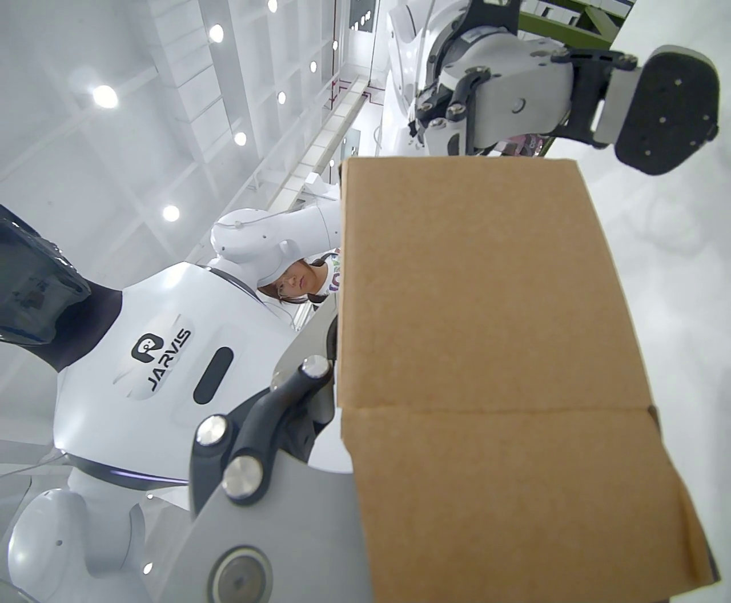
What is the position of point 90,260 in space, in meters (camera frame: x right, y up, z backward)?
(-3.545, 0.327, -3.430)

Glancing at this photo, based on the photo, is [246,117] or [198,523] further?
[246,117]

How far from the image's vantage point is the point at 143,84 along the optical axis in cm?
325.5

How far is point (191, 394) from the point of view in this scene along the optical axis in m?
0.304

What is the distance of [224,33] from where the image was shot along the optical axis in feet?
11.933

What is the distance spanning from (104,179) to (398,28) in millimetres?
4566

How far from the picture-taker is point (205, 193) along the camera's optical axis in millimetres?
4510

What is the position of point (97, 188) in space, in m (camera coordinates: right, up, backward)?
(-3.267, 1.215, -3.231)

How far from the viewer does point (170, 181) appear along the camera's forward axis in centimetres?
402.2

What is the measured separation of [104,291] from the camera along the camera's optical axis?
0.374 m

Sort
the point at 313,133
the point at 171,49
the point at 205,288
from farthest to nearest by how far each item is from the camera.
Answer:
the point at 313,133 > the point at 171,49 > the point at 205,288

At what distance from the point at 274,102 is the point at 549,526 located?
248.40 inches

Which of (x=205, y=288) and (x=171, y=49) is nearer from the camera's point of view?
(x=205, y=288)

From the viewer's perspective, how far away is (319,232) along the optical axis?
50.8 centimetres

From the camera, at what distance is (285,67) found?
4902mm

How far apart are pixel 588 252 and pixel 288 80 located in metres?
6.517

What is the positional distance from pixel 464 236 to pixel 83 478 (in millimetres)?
473

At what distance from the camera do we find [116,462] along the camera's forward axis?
272 millimetres

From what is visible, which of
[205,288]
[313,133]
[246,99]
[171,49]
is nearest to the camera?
[205,288]

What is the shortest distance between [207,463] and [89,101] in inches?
184.11

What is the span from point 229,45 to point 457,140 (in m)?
5.281

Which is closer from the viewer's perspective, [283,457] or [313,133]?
[283,457]

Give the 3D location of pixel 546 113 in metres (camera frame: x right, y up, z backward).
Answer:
(0.110, 0.099, -0.149)
